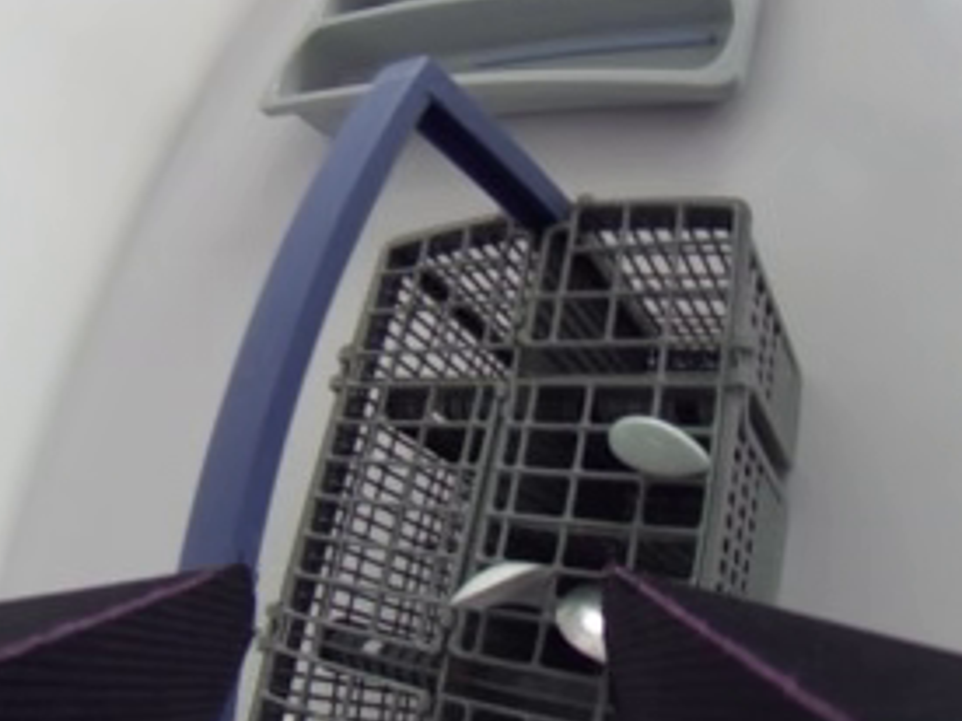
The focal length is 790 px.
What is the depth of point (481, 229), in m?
0.29
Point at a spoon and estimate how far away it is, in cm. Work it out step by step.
Position in the image: (655, 449)
Opposite edges: (610, 448), (701, 448)
Size in the image = 701 − 610 = 91 px
Physical size ≈ 2.4 cm
Distance = focal length × physical size / size in the image = 790 × 2.4 / 91 = 20.8 cm
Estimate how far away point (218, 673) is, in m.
0.10
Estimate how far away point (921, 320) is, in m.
0.31
